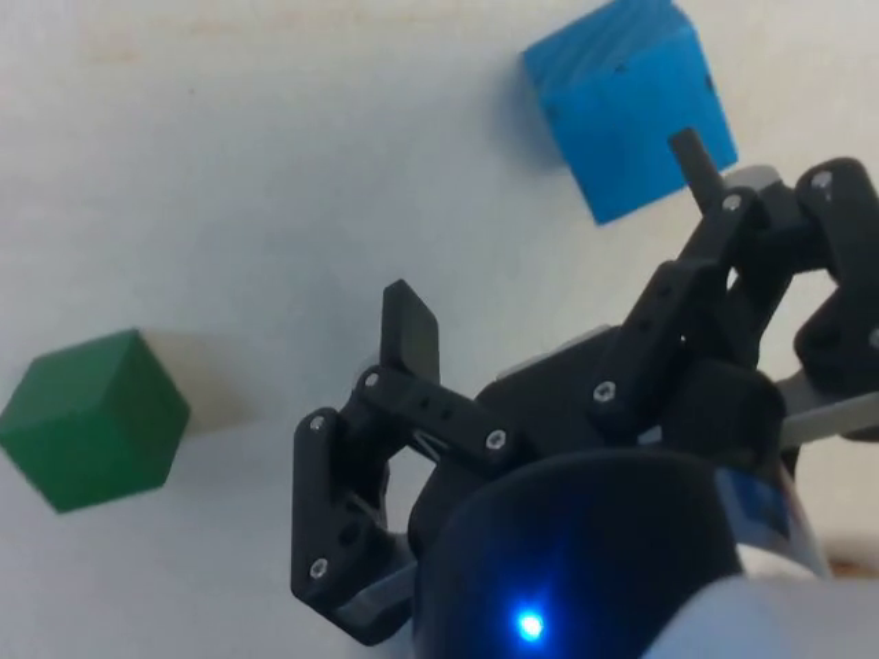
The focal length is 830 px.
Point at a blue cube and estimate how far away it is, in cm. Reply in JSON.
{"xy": [621, 78], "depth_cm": 25.3}
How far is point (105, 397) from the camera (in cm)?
32.4
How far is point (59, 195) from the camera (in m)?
0.32
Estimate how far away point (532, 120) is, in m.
0.31
